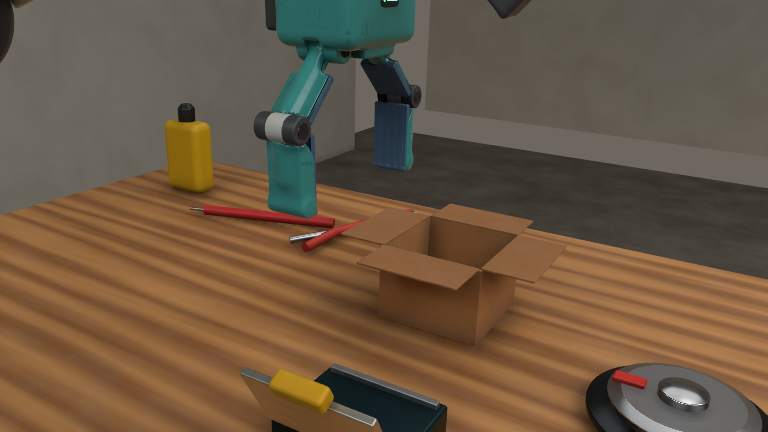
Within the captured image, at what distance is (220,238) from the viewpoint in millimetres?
1105

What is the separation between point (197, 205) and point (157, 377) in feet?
1.881

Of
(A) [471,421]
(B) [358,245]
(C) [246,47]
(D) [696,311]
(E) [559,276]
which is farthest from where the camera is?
(C) [246,47]

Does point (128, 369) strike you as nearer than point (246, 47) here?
Yes

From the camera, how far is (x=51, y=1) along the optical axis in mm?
2840

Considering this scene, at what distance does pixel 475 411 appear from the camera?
68.6 centimetres

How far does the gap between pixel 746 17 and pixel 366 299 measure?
539.0 centimetres

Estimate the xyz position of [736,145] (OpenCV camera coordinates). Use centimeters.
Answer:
(288.5, -57.7, 547.3)

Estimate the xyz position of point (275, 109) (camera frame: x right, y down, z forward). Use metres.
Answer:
(-0.056, -0.055, 0.344)

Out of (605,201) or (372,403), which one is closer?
(372,403)

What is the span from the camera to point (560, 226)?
3.718 metres

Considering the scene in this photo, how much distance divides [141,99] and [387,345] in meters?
2.916

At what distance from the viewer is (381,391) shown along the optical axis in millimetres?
637

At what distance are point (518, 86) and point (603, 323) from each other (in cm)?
563.6

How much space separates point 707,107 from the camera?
5502 mm

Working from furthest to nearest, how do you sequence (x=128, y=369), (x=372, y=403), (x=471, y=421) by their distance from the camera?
(x=128, y=369)
(x=471, y=421)
(x=372, y=403)

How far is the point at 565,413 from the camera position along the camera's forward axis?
0.688 metres

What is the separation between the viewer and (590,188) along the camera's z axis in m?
4.416

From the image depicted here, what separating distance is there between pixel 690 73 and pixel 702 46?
226 millimetres

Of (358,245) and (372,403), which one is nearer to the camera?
(372,403)

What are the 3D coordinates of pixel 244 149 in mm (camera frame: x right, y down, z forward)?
(-854, -407, 4093)

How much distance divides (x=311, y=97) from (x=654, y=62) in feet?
19.296

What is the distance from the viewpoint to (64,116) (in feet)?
9.837
